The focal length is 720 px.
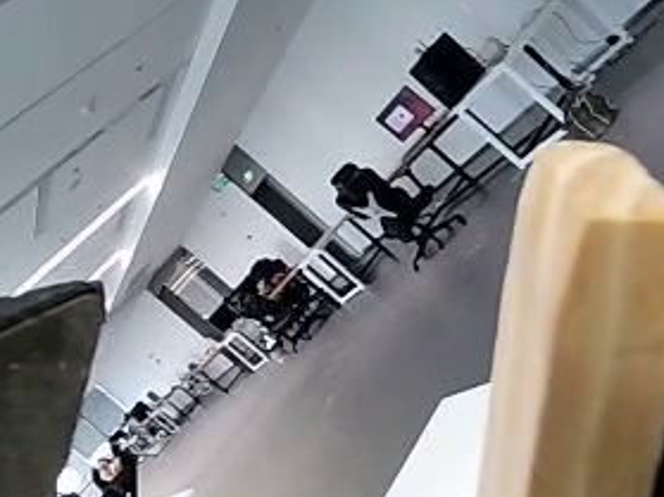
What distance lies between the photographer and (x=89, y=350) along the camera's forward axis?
3.76 inches

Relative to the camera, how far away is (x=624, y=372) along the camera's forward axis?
0.067 metres

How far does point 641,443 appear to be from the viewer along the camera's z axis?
0.068 metres

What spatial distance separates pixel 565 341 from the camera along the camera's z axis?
0.218 feet

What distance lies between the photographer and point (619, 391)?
0.067 metres

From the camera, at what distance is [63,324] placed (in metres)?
0.087

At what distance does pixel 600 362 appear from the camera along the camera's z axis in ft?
0.218

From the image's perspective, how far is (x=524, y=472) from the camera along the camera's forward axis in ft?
0.236
